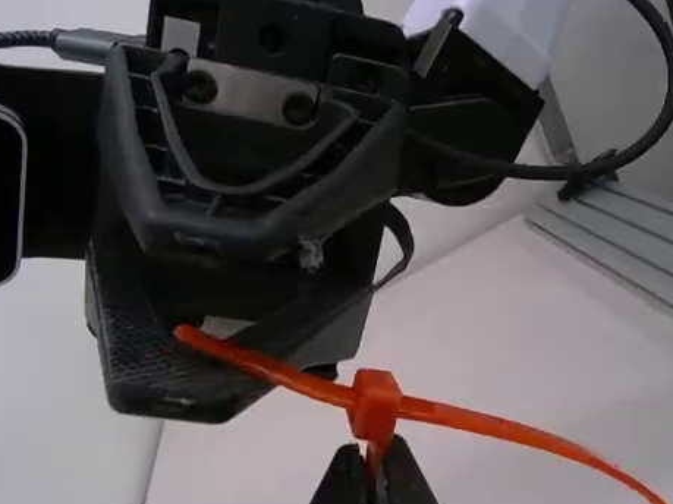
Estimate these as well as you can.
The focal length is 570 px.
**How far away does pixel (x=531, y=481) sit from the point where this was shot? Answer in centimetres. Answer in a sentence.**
Looking through the camera, pixel (x=531, y=481) is about 48.6 cm away.

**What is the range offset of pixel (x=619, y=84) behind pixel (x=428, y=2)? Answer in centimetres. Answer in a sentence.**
Relative to the camera, pixel (x=619, y=84) is deeper than pixel (x=428, y=2) by 55.3 cm.

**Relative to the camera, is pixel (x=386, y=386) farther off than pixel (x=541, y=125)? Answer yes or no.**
No

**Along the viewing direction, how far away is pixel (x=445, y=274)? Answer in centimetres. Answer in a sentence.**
The camera is separated from pixel (x=445, y=274) by 89.2 cm.

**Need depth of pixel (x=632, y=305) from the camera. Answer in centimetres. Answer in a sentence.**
In camera coordinates, pixel (x=632, y=305) has a depth of 61.0 cm.

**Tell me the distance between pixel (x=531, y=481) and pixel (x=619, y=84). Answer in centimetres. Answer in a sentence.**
Taking depth into account, pixel (x=531, y=481) and pixel (x=619, y=84) are 60.5 cm apart.

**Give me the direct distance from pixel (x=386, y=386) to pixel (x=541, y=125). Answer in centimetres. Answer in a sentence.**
Measured in 3D, the distance from pixel (x=386, y=386) to pixel (x=541, y=125) is 84.8 cm.

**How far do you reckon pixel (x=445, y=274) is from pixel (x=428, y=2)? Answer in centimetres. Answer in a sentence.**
A string stretched from pixel (x=445, y=274) to pixel (x=428, y=2) would measure 66.0 cm.

